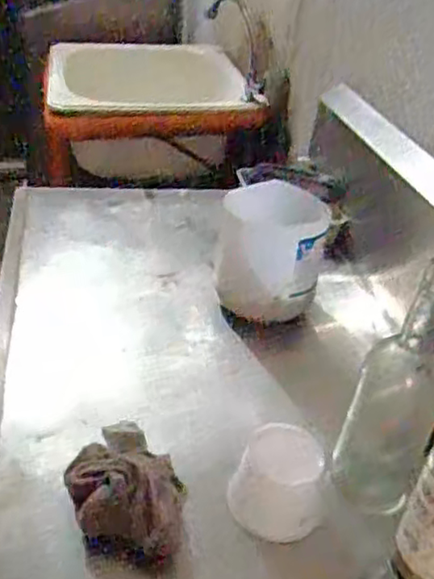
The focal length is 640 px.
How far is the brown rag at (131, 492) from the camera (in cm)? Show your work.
Edge pixels: (130, 421), (130, 560)
True size ≈ 14.9 cm
Size in pixels = 560 − 421 = 139 px
Distance = focal length × true size / size in pixels = 640 × 14.9 / 139 = 68.6 cm
